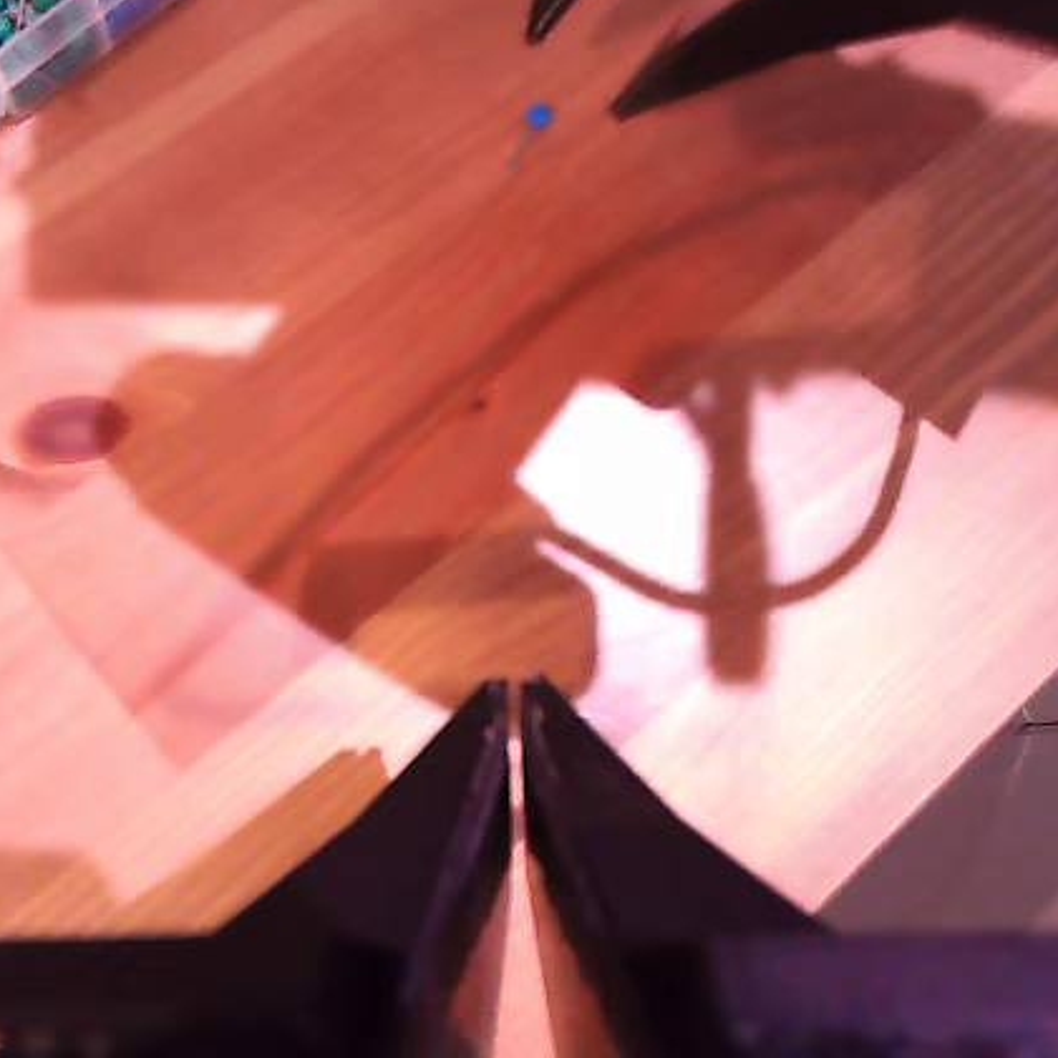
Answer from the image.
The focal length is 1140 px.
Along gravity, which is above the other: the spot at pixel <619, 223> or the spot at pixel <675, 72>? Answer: the spot at pixel <675, 72>
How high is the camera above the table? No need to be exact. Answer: 191 mm
